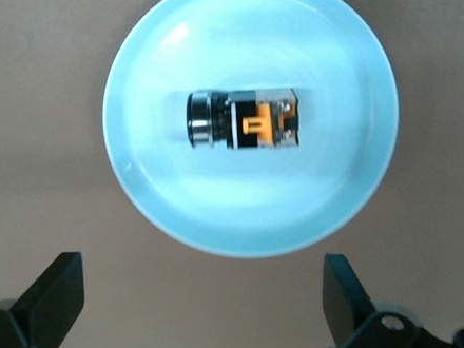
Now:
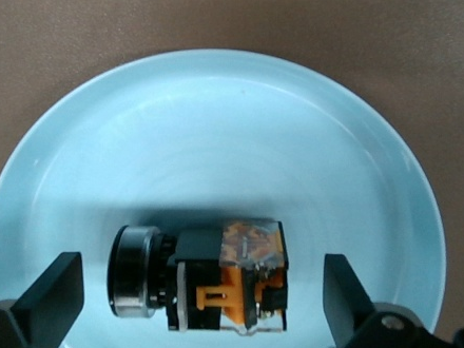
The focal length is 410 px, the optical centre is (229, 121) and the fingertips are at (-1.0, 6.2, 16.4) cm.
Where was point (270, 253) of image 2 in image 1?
[286, 97]
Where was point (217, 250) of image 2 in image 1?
[254, 97]
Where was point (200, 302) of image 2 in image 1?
[245, 128]
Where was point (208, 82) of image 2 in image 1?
out of view
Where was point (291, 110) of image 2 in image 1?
[296, 13]
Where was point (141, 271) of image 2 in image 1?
[208, 115]
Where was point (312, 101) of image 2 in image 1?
[309, 6]
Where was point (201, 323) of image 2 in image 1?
[246, 143]
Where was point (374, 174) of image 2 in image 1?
[351, 53]
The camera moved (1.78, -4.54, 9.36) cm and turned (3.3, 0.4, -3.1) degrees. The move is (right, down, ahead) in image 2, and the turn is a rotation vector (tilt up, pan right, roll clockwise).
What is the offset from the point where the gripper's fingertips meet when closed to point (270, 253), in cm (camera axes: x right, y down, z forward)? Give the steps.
Same point in image 1: (286, 97)
Lens distortion: small
Corrected for the turn = (286, 97) rotated by (-3.3, -0.4, 3.1) degrees = (284, 124)
Disparity in y = 124 - 253 = -129 px
Pixels from centre = 124 - 121 = 3 px
Depth = (focal length * move down - pixels from centre * move ahead) / disparity = (410 * (-4.54) - 3 * 9.36) / (-129) = (-1861.4 - 28.08) / (-129) = -1889.48 / (-129) = 14.6 cm
Right of the camera = (x - centre x) * depth / focal length = (270 - 229) * 14.6 / 410 = 1.5 cm
Down from the camera = (y - centre y) * depth / focal length = (253 - 121) * 14.6 / 410 = 4.7 cm
From the fingertips = (right, down, depth) - fingertips = (1.5, 4.7, 14.6) - (-1.0, 6.2, 16.4) = (2.5, -1.5, -1.8) cm
Between the fingers? maybe
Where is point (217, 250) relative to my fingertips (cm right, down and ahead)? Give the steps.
Same point in image 1: (254, 97)
Lens distortion: small
Corrected for the turn = (254, 97) rotated by (-3.3, -0.4, 3.1) degrees = (252, 122)
Disparity in y = 122 - 250 = -128 px
Pixels from centre = 122 - 121 = 1 px
Depth = (focal length * move down - pixels from centre * move ahead) / disparity = (410 * (-4.54) - 1 * 9.36) / (-128) = (-1861.4 - 9.36) / (-128) = -1870.76 / (-128) = 14.6 cm
Right of the camera = (x - centre x) * depth / focal length = (217 - 229) * 14.6 / 410 = -0.4 cm
Down from the camera = (y - centre y) * depth / focal length = (250 - 121) * 14.6 / 410 = 4.6 cm
From the fingertips = (right, down, depth) - fingertips = (-0.4, 4.6, 14.6) - (-1.0, 6.2, 16.4) = (0.6, -1.6, -1.8) cm
Between the fingers? maybe
